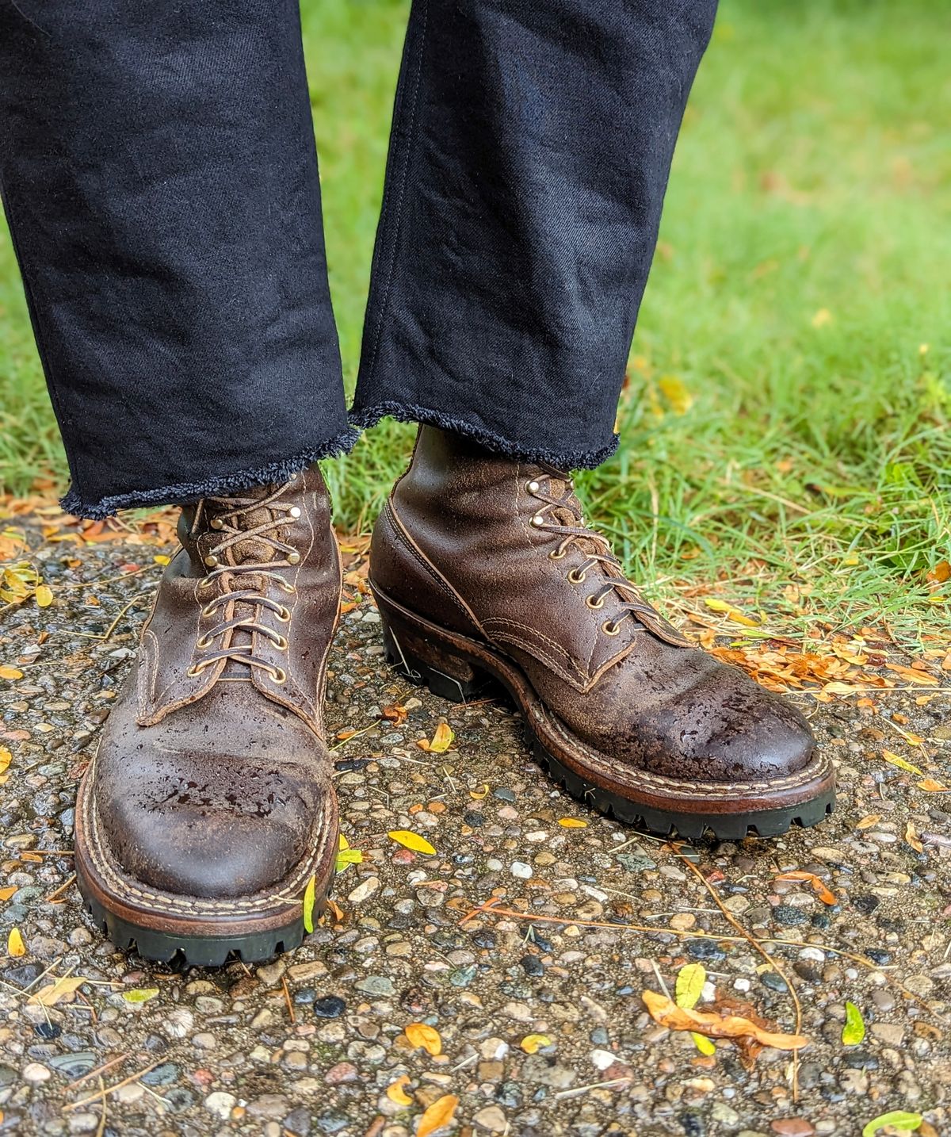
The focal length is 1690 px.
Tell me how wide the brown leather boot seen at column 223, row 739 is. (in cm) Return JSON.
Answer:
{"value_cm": 10.2}
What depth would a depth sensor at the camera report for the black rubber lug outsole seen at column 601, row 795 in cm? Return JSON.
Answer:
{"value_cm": 83.5}
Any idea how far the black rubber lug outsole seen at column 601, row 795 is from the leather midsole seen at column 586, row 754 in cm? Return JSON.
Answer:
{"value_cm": 2.1}
